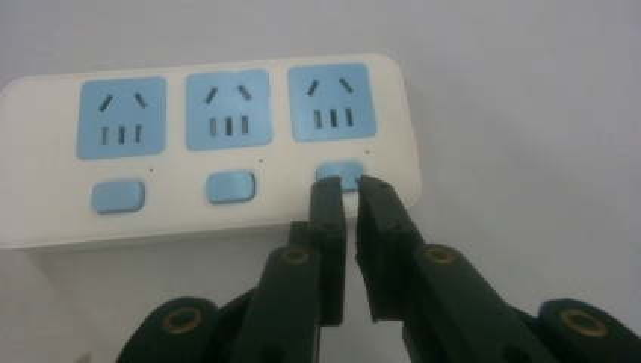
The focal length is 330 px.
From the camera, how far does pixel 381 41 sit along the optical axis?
0.583 ft

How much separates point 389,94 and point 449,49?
67 mm

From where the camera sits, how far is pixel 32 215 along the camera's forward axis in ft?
0.395

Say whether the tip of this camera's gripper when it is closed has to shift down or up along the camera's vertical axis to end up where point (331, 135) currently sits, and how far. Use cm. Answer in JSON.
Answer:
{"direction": "up", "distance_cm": 2.5}

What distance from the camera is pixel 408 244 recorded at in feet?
0.244

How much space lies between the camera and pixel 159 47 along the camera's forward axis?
171mm

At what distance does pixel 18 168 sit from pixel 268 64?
10.4 centimetres

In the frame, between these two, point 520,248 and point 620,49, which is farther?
point 620,49

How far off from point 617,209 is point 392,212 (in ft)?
0.500

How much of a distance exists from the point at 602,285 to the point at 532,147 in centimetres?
7.1

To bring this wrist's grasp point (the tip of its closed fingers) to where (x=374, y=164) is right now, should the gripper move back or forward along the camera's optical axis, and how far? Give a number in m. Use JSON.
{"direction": "forward", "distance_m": 0.019}

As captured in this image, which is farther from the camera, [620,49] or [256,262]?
[620,49]

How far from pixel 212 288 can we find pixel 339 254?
3.62 inches

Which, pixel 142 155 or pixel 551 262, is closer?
pixel 142 155

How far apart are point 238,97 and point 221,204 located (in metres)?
0.045

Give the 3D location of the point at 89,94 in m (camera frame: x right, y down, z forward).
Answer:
(-0.093, -0.035, 0.133)

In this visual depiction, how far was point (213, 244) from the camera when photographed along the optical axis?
14.9cm

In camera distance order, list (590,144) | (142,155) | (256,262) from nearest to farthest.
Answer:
(142,155) < (256,262) < (590,144)

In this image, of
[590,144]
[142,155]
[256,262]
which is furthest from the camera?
[590,144]

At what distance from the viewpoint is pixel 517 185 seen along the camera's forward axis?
16.2 centimetres

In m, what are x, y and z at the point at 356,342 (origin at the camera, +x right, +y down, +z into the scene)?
(0.016, 0.070, 0.141)

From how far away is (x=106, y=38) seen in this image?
17.2 centimetres

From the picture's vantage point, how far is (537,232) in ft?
0.513

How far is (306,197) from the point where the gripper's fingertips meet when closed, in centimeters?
2.0

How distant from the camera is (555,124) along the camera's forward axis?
0.170 metres

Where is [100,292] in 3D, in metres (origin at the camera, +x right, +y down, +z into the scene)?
(-0.095, 0.048, 0.142)

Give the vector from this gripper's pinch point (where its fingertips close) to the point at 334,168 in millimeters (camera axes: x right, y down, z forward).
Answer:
(-3, -12, 17)
